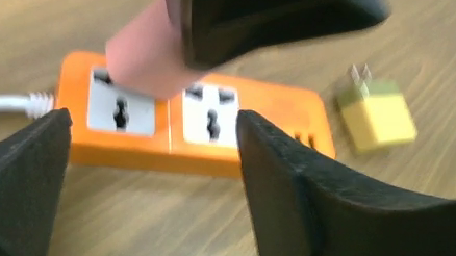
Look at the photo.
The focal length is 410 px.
If the gripper moves right in the camera's view, relative to the yellow-green plug at 376,113 is it heading away from it or toward it?
Answer: toward it
In a mirrored copy of this image, which would be further left, the yellow-green plug at 376,113 or the orange power strip at 183,134?
Answer: the yellow-green plug
